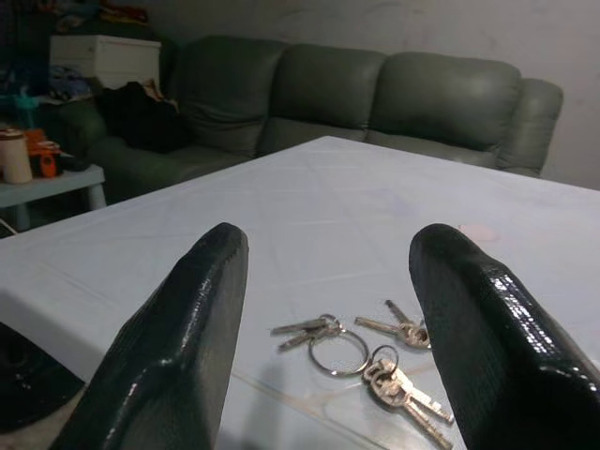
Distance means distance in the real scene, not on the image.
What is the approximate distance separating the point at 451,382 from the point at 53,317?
26.8 cm

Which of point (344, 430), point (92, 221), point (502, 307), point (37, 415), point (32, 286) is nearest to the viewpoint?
point (502, 307)

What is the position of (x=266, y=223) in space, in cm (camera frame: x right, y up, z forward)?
(-3.6, -0.4, 43.7)

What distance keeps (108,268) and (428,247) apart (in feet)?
0.970

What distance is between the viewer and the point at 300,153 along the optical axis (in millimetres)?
773

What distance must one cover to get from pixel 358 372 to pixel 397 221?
0.894ft

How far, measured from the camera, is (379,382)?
234 mm

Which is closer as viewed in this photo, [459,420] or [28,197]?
[459,420]

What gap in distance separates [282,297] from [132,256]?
0.464 ft

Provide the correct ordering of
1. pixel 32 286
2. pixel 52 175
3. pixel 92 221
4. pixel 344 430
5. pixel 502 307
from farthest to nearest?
pixel 52 175 > pixel 92 221 > pixel 32 286 > pixel 344 430 > pixel 502 307

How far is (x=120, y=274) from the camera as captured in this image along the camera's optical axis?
1.027 feet

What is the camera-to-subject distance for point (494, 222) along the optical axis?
51.4 centimetres

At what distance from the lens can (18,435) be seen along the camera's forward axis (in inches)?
36.62

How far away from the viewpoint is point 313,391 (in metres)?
0.225

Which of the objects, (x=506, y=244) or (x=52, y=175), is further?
(x=52, y=175)

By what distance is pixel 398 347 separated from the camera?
26.5 cm

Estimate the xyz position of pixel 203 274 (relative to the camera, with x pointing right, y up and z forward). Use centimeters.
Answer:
(-1.7, -1.0, 7.1)

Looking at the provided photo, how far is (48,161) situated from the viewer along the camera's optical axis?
47.93 inches

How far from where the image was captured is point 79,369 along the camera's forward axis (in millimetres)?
247

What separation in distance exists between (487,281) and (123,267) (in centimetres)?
31.2

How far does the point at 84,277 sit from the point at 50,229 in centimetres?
10.2

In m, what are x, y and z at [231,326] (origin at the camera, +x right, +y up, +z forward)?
(-0.014, -0.023, 0.082)

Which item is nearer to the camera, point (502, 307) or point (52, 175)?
point (502, 307)
